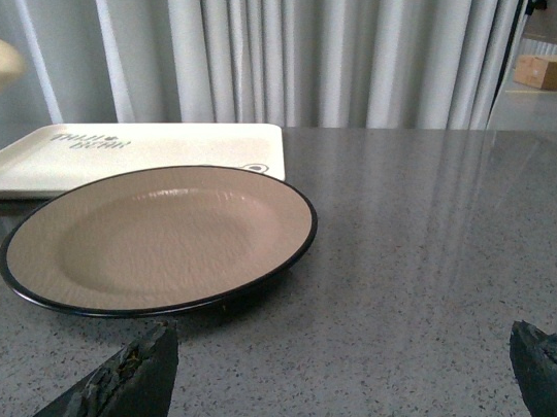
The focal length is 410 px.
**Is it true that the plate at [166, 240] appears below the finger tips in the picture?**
No.

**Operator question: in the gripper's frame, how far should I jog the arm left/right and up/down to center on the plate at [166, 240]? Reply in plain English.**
It's 11.9 cm left and 9.9 cm down.

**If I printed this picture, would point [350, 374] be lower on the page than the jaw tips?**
Yes.

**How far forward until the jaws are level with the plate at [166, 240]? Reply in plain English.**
21.7 cm from the fingertips.

